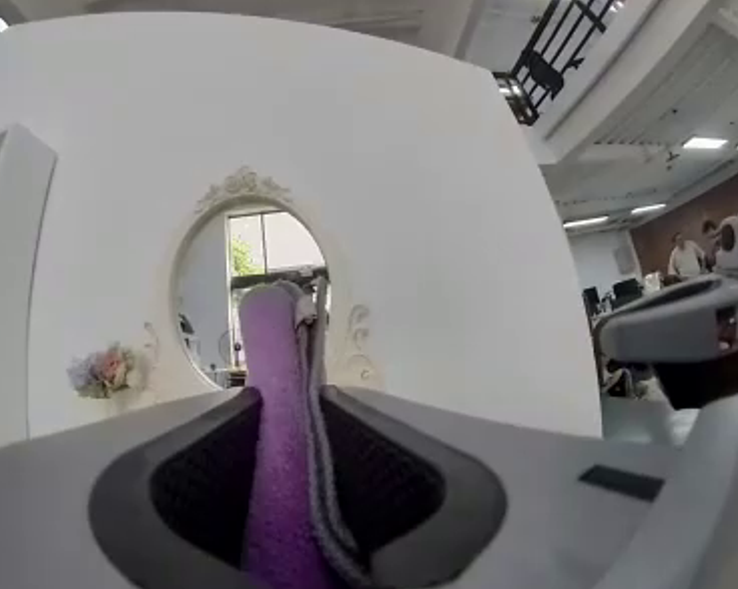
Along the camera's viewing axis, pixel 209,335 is 0.800 metres out.
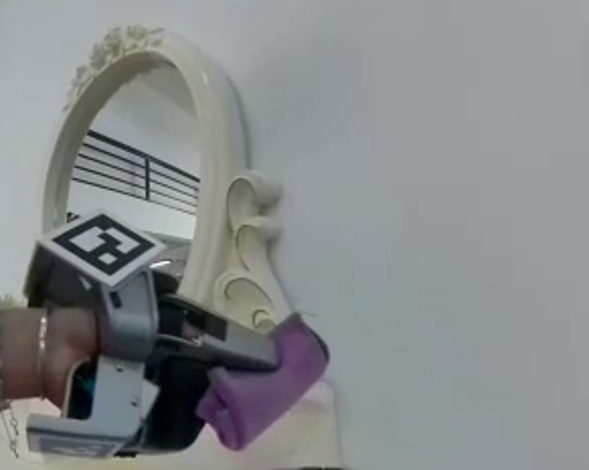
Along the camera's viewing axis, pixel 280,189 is 0.445 metres out.
